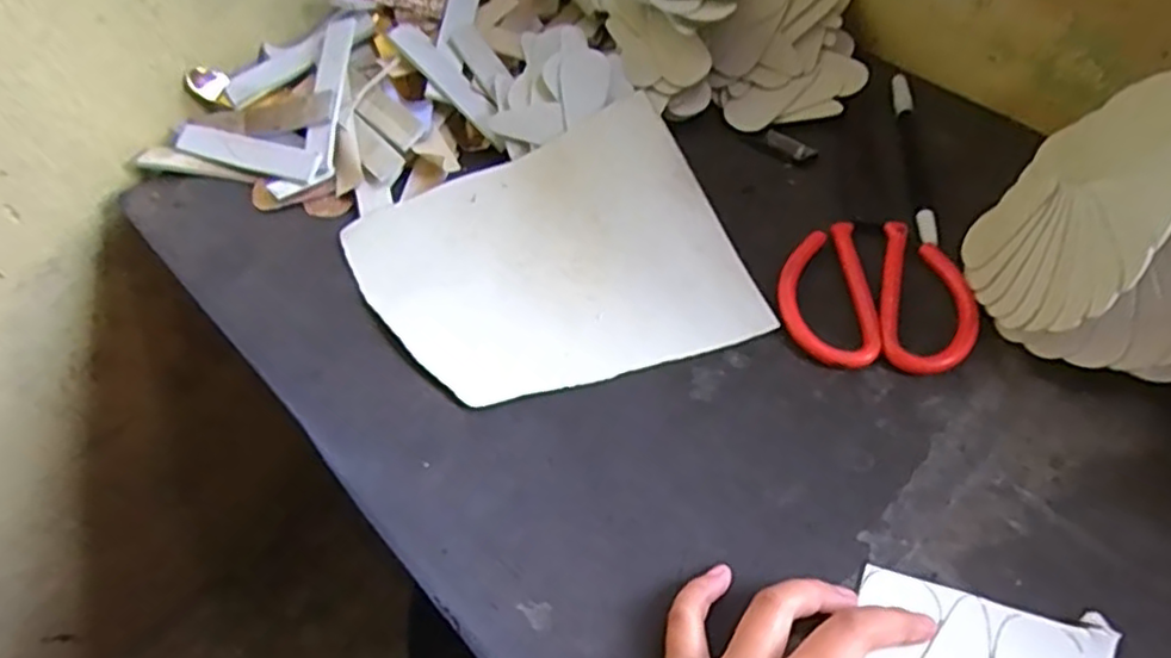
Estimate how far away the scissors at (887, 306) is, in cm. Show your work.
Edge pixels: (776, 303), (977, 303)
Real size across the line of sight: about 11.6 cm
Size in the image = 977 - 776 = 201 px
Focal length: about 740 px
Depth = focal length * real size / size in the image = 740 * 11.6 / 201 = 42.7 cm
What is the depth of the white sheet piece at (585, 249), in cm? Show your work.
Edge pixels: (401, 346), (710, 204)
Real size across the line of sight: about 18.9 cm
Size in the image = sqrt((710 - 401)^2 + (346 - 204)^2) = 340 px
Depth = focal length * real size / size in the image = 740 * 18.9 / 340 = 41.1 cm
